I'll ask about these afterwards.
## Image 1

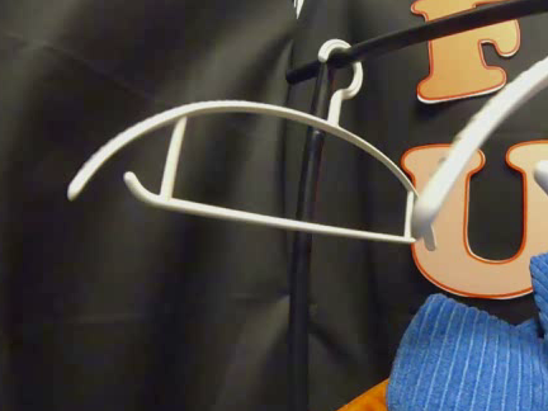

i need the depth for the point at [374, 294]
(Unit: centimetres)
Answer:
~75.2 centimeters
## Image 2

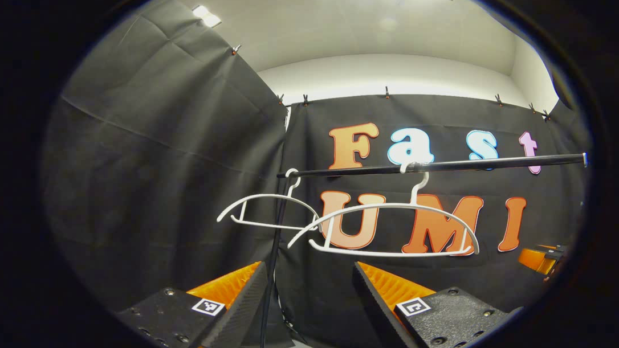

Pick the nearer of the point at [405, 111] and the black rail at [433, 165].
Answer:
The black rail at [433, 165]
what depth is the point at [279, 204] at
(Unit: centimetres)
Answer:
~104.5 centimeters
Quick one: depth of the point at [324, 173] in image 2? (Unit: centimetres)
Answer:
~44.5 centimeters
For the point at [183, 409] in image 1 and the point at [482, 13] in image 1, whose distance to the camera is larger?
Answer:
The point at [183, 409] in image 1
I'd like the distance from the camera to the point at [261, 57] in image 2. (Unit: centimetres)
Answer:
~183.2 centimeters
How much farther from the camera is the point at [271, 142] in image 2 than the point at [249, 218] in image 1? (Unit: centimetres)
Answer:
76.3 centimeters
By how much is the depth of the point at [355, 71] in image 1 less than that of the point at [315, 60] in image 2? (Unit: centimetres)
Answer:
154.8 centimeters
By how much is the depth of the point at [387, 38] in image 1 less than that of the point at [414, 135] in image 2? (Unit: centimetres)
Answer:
48.2 centimeters
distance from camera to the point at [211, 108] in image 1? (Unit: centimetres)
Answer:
~25.9 centimeters
